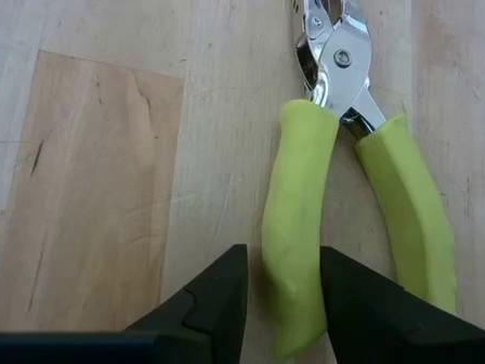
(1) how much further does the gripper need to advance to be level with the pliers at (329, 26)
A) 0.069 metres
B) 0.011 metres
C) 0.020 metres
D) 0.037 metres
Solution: D
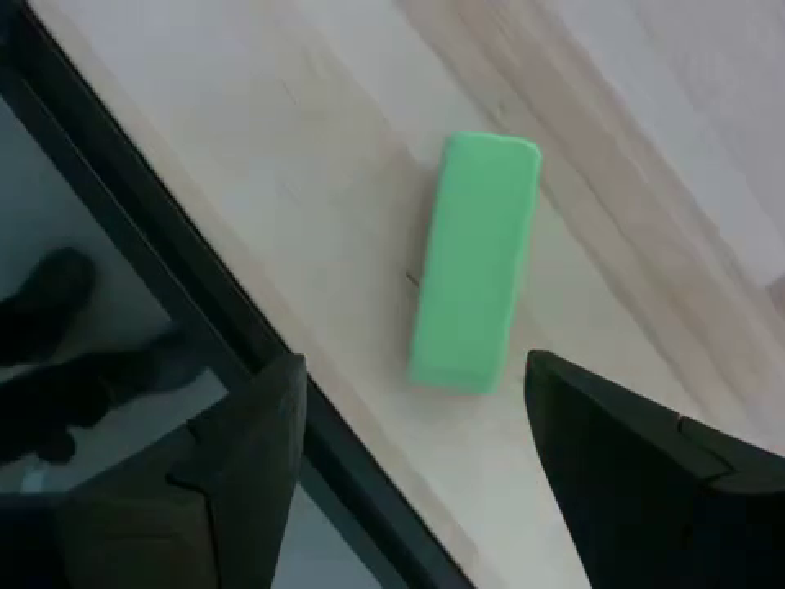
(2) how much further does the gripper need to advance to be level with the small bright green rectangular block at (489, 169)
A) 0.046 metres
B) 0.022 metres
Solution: B
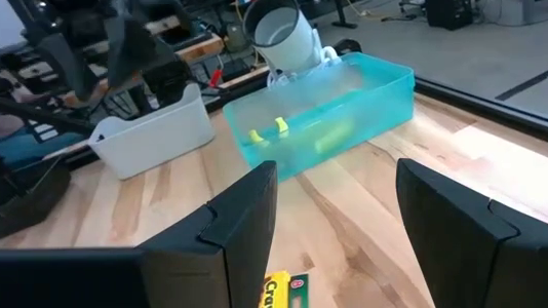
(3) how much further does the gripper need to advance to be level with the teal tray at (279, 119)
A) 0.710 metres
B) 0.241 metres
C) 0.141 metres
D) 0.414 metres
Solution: D
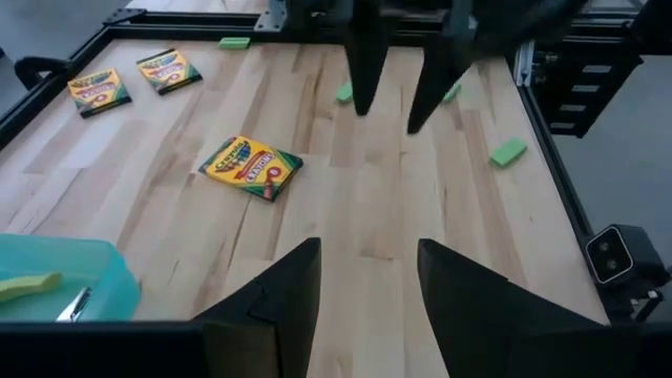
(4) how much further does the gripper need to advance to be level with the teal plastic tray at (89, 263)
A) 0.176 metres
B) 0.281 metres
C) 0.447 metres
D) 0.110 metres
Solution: A
